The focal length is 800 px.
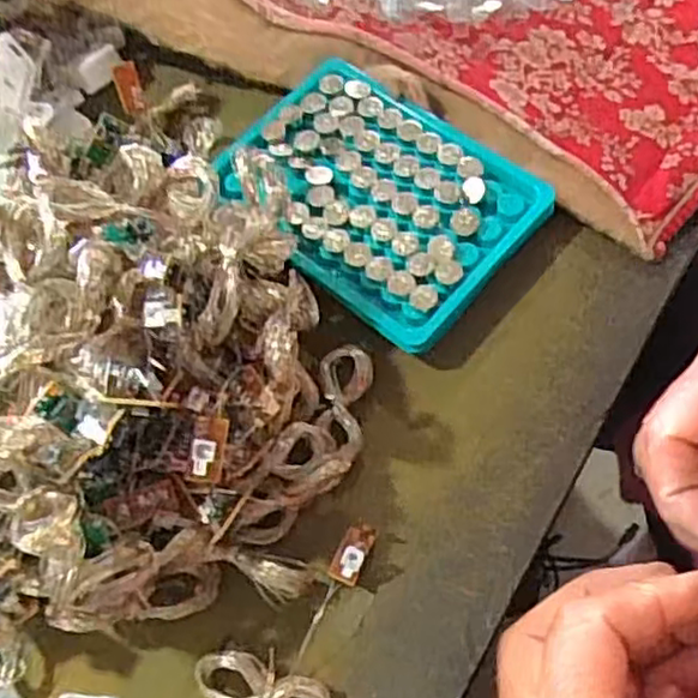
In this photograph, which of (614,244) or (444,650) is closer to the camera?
(444,650)

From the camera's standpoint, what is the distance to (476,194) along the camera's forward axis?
1.107ft

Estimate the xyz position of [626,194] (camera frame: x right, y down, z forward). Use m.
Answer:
(0.120, -0.067, 0.335)

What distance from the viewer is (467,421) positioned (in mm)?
310

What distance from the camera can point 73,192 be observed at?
0.293 m

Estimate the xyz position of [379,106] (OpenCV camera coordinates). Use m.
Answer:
(0.015, -0.109, 0.366)

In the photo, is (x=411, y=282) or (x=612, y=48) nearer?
(x=411, y=282)

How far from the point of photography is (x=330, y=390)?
1.061ft

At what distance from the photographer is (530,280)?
0.340 m

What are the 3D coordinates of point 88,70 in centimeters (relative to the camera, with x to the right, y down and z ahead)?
(-12.2, -13.2, 40.5)

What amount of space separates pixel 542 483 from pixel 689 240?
0.420 ft

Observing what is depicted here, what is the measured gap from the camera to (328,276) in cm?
33.1

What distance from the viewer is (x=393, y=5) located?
1.335ft

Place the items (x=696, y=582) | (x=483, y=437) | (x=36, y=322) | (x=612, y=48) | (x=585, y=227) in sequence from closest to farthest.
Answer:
1. (x=696, y=582)
2. (x=36, y=322)
3. (x=483, y=437)
4. (x=585, y=227)
5. (x=612, y=48)

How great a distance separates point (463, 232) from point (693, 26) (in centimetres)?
16.3

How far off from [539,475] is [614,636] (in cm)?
9.0

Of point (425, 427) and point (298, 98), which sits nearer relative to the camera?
point (425, 427)

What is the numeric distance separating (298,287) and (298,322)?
2.2 cm

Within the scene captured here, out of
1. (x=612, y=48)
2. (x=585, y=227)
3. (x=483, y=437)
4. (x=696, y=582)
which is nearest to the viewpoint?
(x=696, y=582)

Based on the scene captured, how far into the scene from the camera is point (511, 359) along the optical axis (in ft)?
1.054

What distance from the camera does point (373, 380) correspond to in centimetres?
32.3

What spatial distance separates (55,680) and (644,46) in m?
0.367

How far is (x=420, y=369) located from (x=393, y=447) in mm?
35
